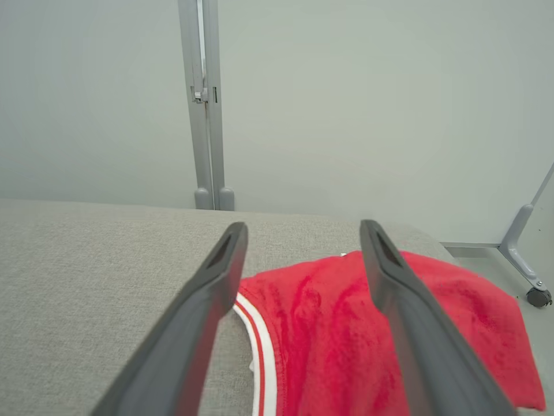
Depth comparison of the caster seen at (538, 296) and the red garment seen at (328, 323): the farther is the caster.
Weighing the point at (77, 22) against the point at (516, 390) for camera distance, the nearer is the point at (516, 390).
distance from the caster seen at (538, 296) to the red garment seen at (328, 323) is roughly 94.2 centimetres
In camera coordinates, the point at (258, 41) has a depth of 56.7 centimetres.
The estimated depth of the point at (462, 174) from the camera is 75.1 centimetres.
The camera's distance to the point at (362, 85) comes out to 62.0 centimetres.
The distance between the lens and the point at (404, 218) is 81.5 centimetres.
